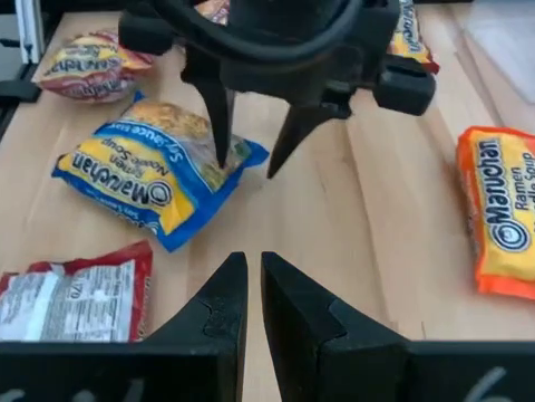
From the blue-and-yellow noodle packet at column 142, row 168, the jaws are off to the right as seen in the photo.
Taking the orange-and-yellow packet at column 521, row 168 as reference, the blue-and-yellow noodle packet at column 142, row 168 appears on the left side in the photo.
